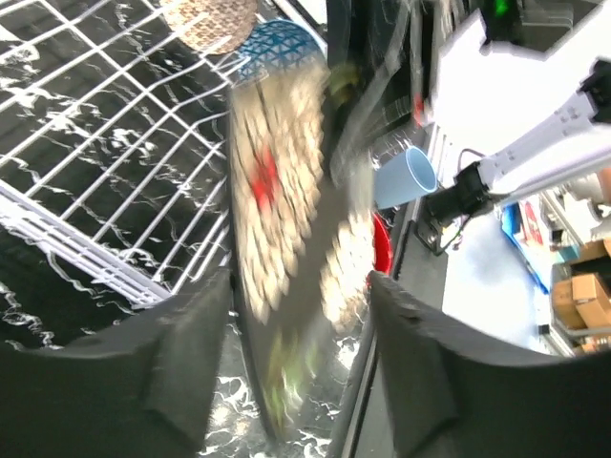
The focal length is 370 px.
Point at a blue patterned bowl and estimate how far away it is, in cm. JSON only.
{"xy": [279, 43], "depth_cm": 46.1}
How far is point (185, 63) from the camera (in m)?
0.478
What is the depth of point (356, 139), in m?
0.260
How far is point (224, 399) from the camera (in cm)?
36.2
